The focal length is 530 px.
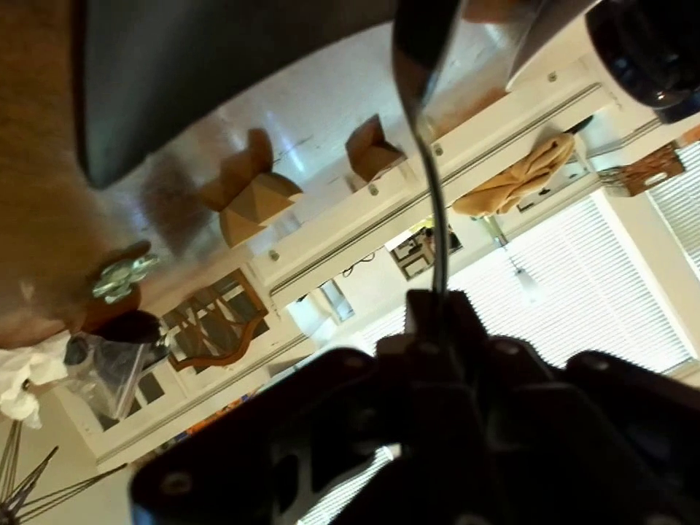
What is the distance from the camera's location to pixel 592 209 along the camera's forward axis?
212.3 cm

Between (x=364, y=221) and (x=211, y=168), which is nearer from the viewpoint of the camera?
(x=211, y=168)

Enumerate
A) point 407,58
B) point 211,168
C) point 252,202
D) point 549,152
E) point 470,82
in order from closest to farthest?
point 407,58 → point 211,168 → point 252,202 → point 470,82 → point 549,152

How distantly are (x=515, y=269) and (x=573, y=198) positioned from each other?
0.347m

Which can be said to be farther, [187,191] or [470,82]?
[470,82]

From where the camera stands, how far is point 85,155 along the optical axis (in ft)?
0.319

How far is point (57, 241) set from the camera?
232mm

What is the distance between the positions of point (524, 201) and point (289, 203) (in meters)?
1.959

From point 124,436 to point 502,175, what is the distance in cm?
180.6

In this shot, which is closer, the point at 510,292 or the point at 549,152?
the point at 549,152

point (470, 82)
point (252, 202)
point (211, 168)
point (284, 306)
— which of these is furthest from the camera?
point (284, 306)

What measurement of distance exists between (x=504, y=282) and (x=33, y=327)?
6.598 feet

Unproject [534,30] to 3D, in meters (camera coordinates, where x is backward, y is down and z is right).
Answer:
(-0.293, -0.125, 0.099)

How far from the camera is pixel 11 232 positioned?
0.193 metres

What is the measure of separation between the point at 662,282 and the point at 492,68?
6.501 feet

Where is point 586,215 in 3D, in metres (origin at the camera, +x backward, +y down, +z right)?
(-2.125, -0.185, 0.927)

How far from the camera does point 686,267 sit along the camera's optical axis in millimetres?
2085

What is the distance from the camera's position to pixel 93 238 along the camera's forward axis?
0.840 feet

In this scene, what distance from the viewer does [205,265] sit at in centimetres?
54.2

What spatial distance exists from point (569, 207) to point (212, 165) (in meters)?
2.081

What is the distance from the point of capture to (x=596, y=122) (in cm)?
183.1

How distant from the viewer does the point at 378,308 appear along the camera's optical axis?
2.173m

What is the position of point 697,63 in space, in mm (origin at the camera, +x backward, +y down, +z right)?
(-278, -101, 177)
